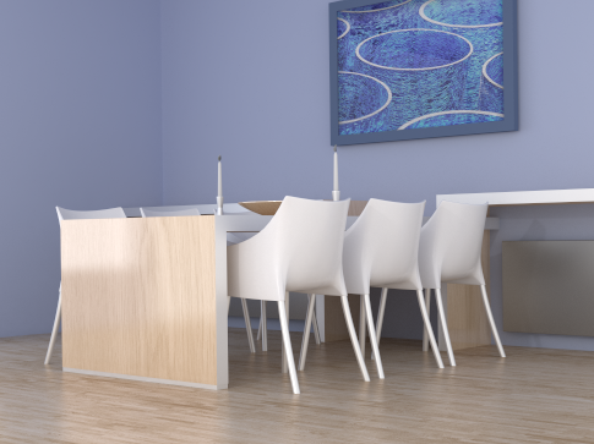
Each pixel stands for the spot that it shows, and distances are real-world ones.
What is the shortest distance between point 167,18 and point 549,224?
10.9 feet

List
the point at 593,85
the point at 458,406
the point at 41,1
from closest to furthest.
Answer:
the point at 458,406, the point at 593,85, the point at 41,1

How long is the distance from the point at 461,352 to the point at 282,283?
1730 millimetres

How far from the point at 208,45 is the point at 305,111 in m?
1.02

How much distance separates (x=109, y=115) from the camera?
7.56 metres

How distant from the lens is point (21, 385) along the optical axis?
4540 millimetres

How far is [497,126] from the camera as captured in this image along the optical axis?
619 centimetres

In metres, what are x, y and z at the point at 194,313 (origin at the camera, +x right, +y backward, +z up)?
(-0.43, -4.51, -0.38)

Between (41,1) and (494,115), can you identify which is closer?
(494,115)

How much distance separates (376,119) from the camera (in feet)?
22.0

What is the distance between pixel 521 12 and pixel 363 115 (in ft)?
3.70

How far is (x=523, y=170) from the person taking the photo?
6.17 metres

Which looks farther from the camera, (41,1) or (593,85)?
(41,1)

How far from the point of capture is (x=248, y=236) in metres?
6.48

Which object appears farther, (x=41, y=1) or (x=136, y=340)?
(x=41, y=1)

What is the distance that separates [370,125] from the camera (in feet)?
22.1

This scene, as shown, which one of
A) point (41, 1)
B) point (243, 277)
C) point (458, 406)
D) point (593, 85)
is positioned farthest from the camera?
point (41, 1)

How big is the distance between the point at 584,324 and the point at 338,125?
197 cm

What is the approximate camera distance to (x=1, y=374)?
4.91 m

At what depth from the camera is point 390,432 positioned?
3.49m

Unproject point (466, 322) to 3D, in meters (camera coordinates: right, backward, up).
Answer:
(0.92, -6.08, -0.55)

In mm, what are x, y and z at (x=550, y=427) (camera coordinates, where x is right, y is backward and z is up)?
(810, -3593, -663)
